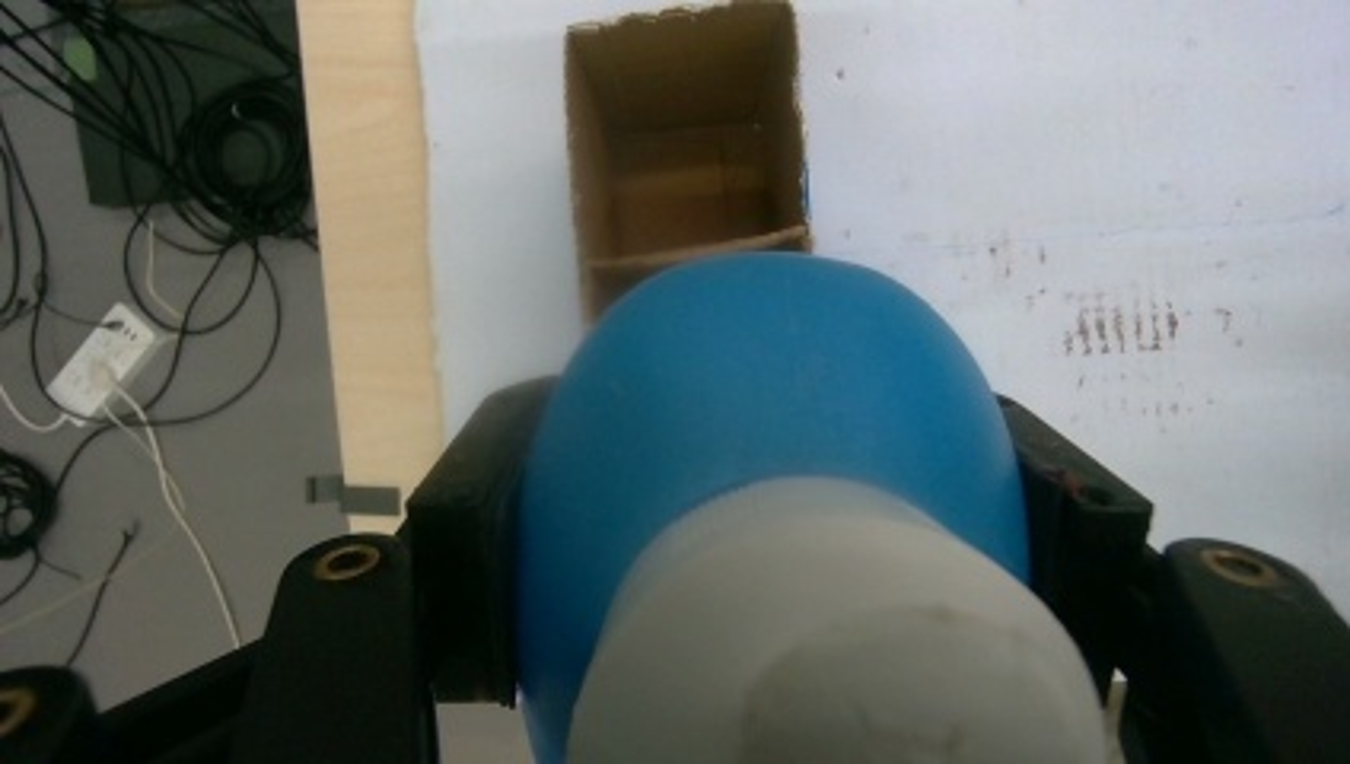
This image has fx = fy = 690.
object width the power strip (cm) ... 10.2
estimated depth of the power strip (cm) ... 117.0
